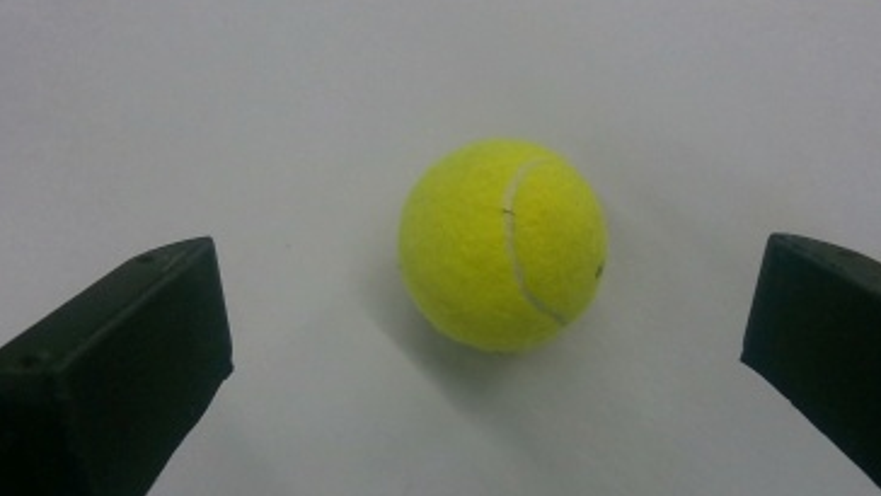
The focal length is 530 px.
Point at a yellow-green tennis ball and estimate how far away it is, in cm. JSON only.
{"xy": [502, 218], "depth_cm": 14.0}
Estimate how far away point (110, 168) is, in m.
0.224
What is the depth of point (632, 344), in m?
0.190
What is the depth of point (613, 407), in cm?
18.0
